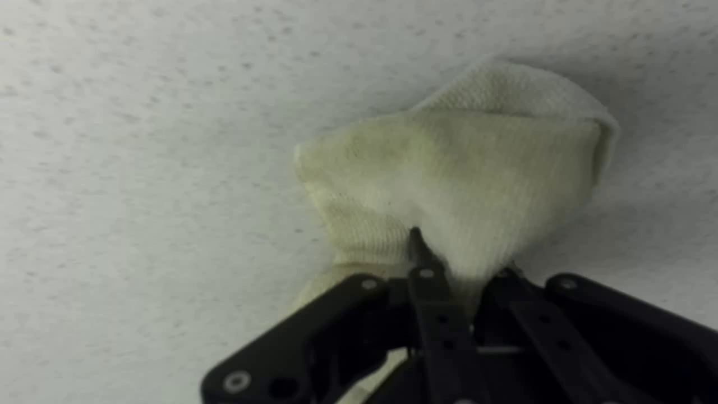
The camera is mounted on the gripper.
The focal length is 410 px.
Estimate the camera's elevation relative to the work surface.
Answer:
Roughly 6.8 in.
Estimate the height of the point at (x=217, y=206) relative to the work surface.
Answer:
Roughly 0.0 in.
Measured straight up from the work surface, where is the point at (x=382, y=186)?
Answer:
Roughly 1.4 in.
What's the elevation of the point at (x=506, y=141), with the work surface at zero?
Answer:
Roughly 1.7 in.
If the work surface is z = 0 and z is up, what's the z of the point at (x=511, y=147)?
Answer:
Roughly 1.8 in.
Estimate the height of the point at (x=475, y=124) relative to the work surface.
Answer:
Roughly 1.3 in.
